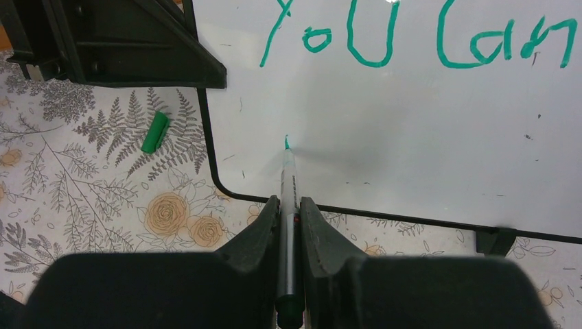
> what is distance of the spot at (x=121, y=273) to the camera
Looks like 33 mm.
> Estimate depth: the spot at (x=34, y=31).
Depth: 152 mm.
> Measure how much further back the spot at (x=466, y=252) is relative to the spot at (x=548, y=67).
I'd say 87 mm.
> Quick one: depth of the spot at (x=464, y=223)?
It's about 225 mm away.
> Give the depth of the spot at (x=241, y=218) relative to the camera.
Its depth is about 262 mm.
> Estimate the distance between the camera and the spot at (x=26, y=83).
Estimated at 316 mm.
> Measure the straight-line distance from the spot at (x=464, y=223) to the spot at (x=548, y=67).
It's about 117 mm.
